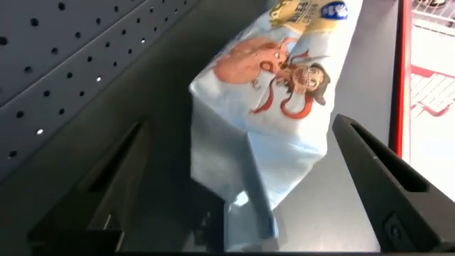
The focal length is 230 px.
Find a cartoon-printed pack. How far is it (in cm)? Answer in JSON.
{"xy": [263, 88], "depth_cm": 11.5}
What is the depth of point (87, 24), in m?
0.218
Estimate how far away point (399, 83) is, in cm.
27.8
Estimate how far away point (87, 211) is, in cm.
7.1
